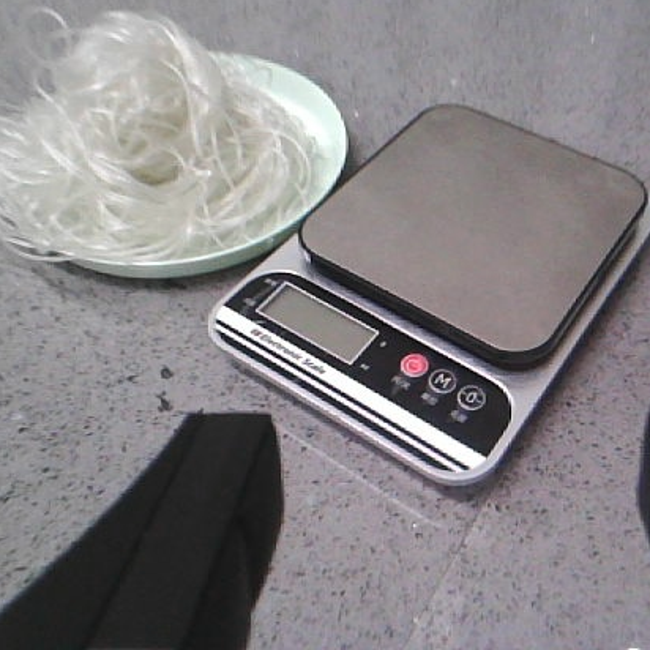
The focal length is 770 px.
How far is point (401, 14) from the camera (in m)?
0.600
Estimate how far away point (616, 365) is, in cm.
37.6
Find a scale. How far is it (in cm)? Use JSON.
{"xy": [425, 306], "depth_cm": 34.9}
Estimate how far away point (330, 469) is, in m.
0.331
